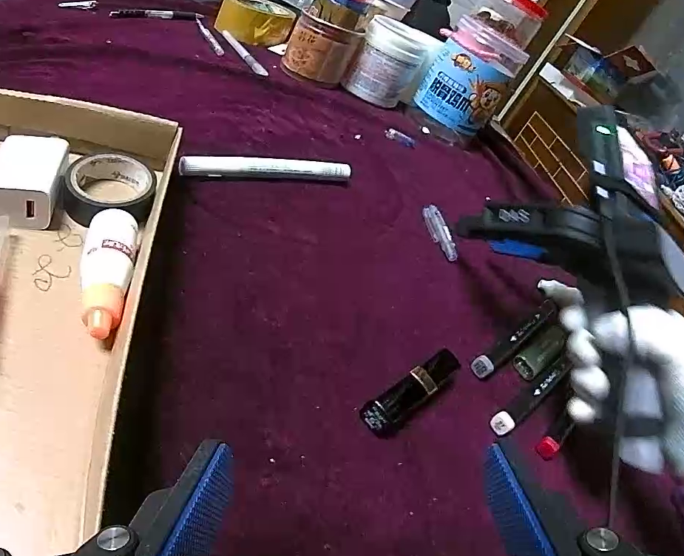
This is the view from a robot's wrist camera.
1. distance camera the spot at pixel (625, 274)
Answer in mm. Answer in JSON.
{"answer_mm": 207}
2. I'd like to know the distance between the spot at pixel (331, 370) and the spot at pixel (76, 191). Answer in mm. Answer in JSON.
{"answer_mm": 173}
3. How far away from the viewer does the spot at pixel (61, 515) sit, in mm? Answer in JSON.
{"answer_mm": 127}
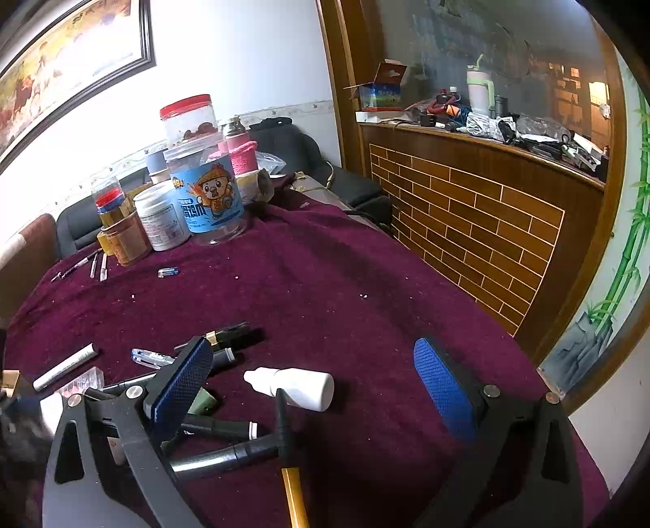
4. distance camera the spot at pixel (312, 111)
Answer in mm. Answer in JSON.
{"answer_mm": 1463}
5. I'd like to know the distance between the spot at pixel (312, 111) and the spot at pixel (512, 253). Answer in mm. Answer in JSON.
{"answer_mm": 1479}
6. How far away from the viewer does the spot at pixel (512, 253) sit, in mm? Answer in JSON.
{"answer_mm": 548}
